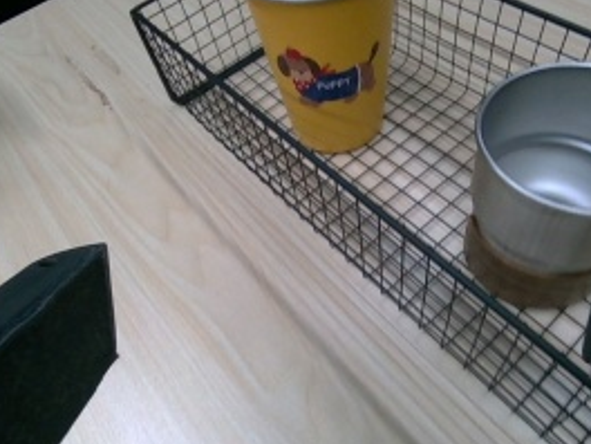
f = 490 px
**What's the depth to pixel (193, 362), in inches?**
9.7

**How far back is pixel (415, 324) relative to pixel (583, 252), as seen by the camera, in inches?**
2.2

**Does pixel (493, 346) fall at a range of less than 5.3 inches from the camera? True or false?**
false

**Order pixel (48, 135) and pixel (50, 315) by distance to the camera: which is closest?**
pixel (50, 315)

